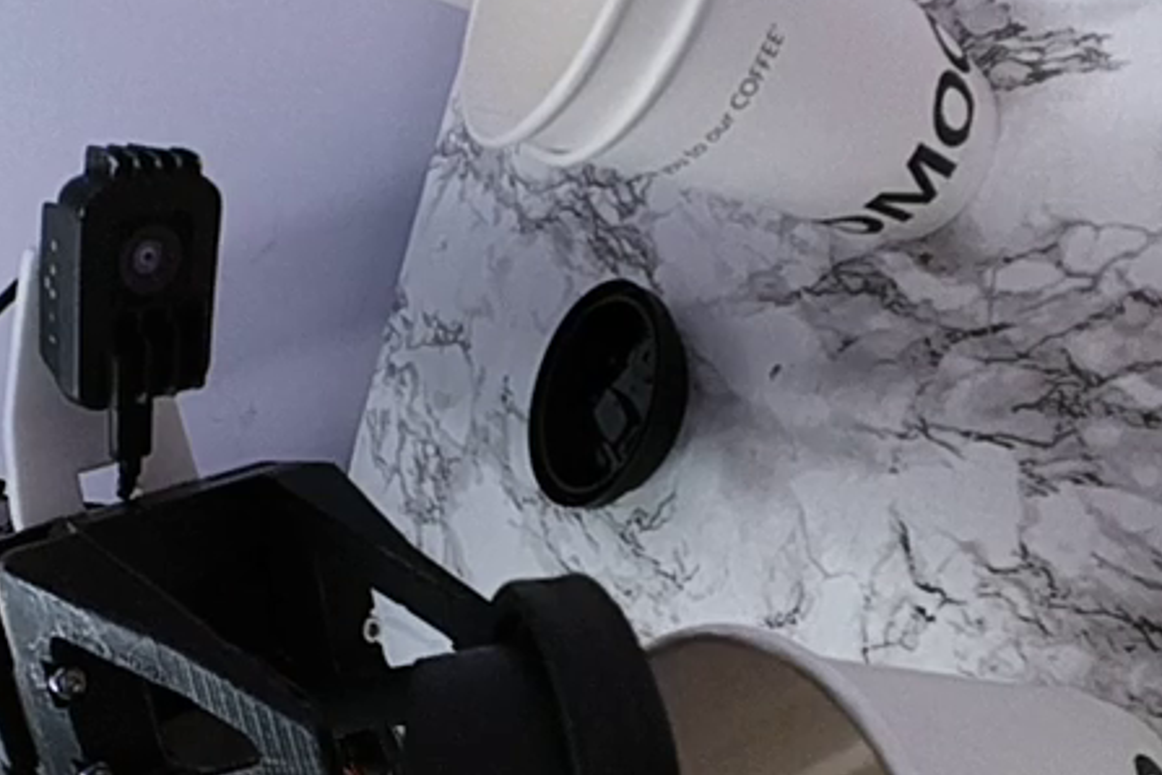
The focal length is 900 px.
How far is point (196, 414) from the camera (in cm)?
70.4
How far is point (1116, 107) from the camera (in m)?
0.18
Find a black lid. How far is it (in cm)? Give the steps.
Location: (612, 386)
Endpoints: (579, 506), (641, 288)
Apparent size = √((641 − 579)² + (506 − 288)²) = 227 px
True size ≈ 8.5 cm
Depth = focal length × true size / apparent size = 900 × 8.5 / 227 = 33.7 cm
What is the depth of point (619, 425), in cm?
34.8
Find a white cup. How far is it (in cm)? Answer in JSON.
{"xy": [671, 27], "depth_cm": 16.0}
